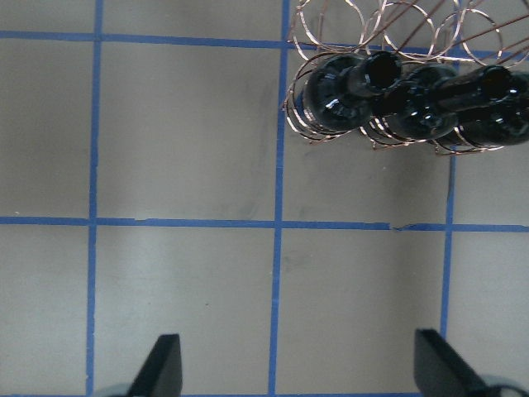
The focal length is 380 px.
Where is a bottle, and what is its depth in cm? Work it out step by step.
Location: (340, 90)
Endpoints: (320, 66), (371, 103)
Apparent size = √((371 - 320)² + (103 - 66)²) = 63 px
Physical size ≈ 5.8 cm
Distance from the camera = focal length × physical size / apparent size = 380 × 5.8 / 63 = 35.0 cm
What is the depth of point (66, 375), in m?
0.508
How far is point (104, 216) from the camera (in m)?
0.503
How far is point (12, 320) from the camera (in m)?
0.501
